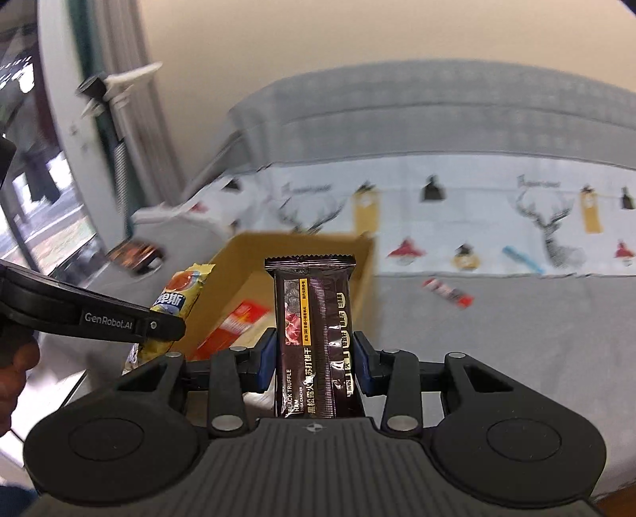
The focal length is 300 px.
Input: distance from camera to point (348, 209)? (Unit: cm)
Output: 73.1 cm
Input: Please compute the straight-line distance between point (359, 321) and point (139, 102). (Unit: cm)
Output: 109.6 cm
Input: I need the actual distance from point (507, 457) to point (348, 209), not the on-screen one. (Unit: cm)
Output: 71.5 cm
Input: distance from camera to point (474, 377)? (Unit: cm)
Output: 7.8 cm
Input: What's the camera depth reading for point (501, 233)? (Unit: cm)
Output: 58.3 cm
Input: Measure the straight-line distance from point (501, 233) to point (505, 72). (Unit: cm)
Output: 42.8 cm
